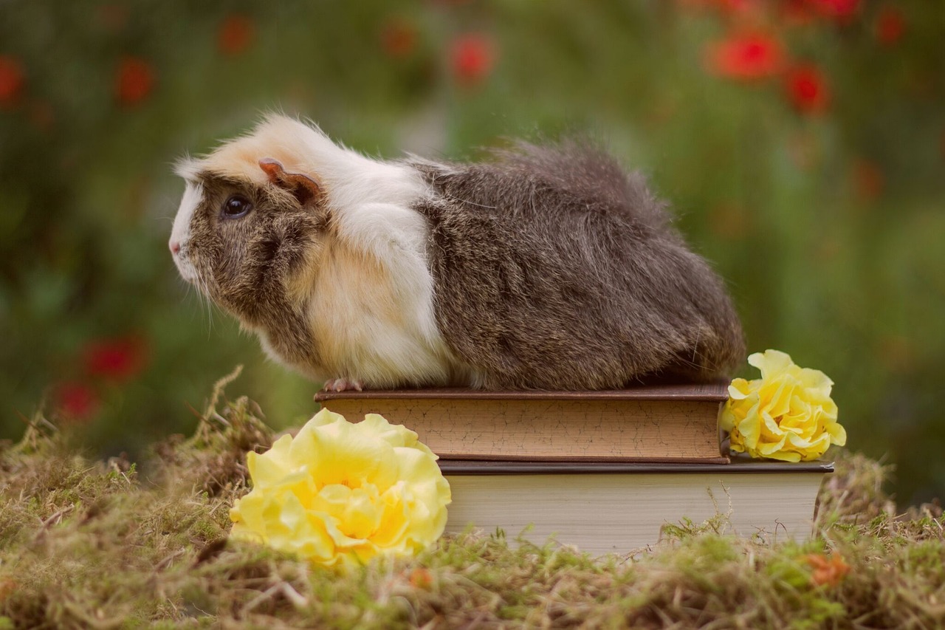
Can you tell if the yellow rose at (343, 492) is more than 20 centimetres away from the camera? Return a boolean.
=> true
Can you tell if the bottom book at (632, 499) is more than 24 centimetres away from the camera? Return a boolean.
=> true
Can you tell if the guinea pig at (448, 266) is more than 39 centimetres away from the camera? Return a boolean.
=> true
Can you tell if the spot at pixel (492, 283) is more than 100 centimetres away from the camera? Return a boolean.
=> false
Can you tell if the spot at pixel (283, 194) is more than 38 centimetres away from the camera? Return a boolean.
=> true
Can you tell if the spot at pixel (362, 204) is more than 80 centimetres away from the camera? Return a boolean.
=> false
